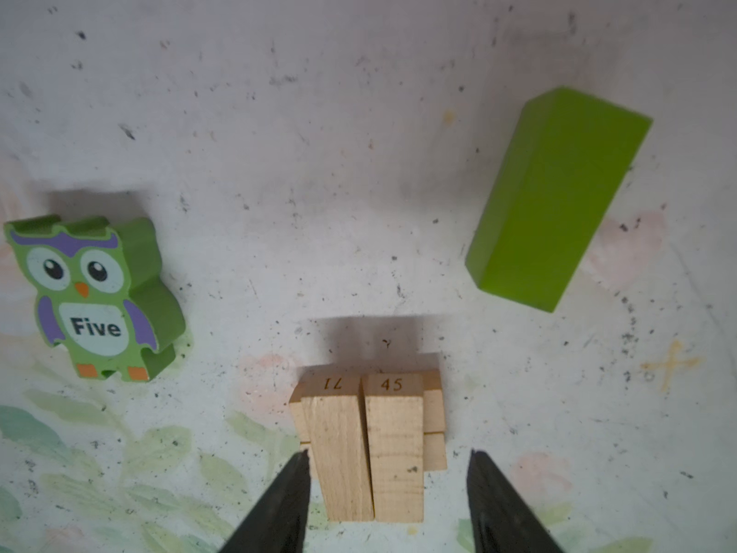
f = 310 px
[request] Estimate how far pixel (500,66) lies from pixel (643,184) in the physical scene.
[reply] 70 mm
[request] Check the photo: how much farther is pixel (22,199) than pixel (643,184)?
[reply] 34 mm
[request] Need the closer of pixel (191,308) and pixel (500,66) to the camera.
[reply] pixel (500,66)
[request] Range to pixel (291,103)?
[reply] 122 mm
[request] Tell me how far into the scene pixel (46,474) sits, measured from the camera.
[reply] 212 mm
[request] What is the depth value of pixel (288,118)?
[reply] 124 mm
